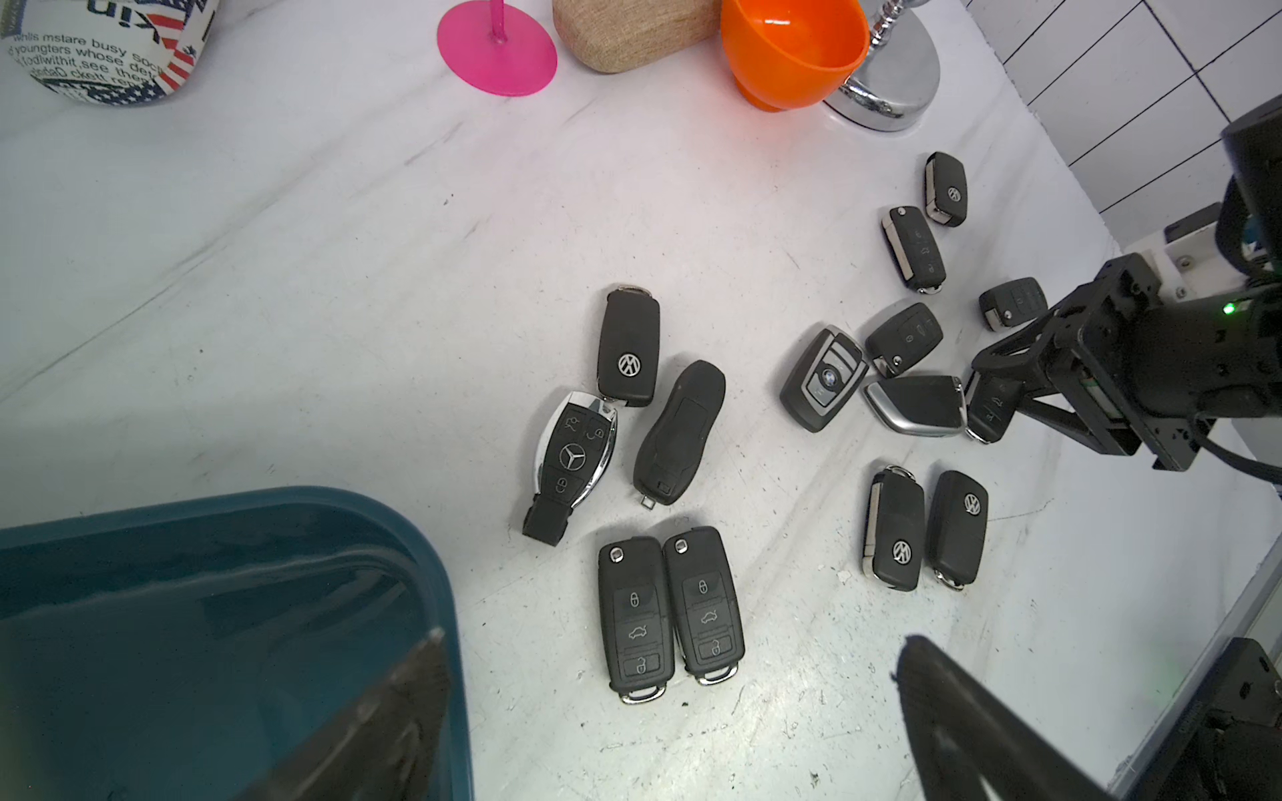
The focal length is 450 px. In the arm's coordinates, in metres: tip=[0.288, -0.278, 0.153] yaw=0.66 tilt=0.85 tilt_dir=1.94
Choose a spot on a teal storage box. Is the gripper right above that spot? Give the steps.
Teal storage box: at (291, 498)
Where the gripper would land: (576, 607)
Error right in the image ~ -0.101 m
Error up in the image ~ 0.036 m
Image right, in the arm's axes = (cos(yaw), sin(yaw)) = (cos(0.66), sin(0.66)) = (0.790, 0.613)
Image up, in the arm's axes = (-sin(yaw), cos(yaw)) = (-0.613, 0.790)
Move = error right * image right + error up * image up = -0.101 * (0.790, 0.613) + 0.036 * (-0.613, 0.790) = (-0.102, -0.033) m
Goal = tip + move = (0.288, -0.278) + (-0.102, -0.033) = (0.186, -0.311) m
Distance to move = sqrt((-0.102)**2 + (-0.033)**2) = 0.107 m
Lined up (within 0.02 m)? 0.107 >= 0.02, so no
